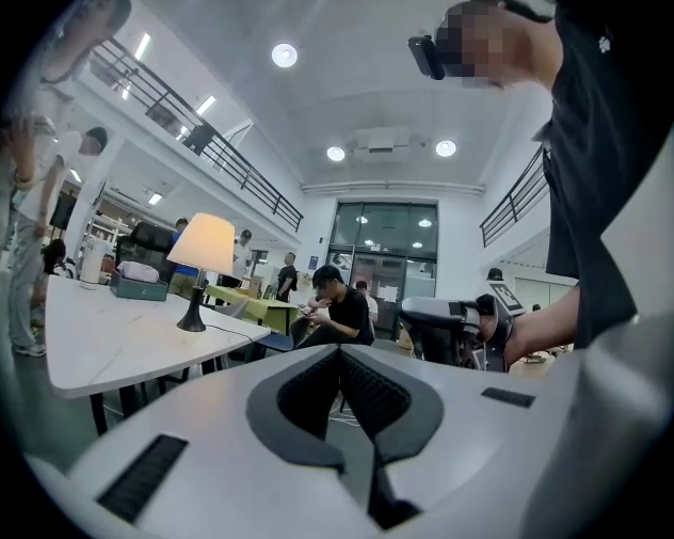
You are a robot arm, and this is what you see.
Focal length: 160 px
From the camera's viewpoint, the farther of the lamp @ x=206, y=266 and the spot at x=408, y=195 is the spot at x=408, y=195.
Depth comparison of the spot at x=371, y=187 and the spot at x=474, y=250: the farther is the spot at x=371, y=187.
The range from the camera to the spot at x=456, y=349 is 0.2 metres.
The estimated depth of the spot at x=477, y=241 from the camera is 3.8 metres.
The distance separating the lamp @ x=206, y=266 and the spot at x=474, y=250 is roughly 5.5 metres.
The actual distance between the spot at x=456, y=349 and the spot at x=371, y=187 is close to 5.6 metres.
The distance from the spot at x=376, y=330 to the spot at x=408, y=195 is 4.2 metres.
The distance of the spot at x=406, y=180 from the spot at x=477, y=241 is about 2.9 metres.
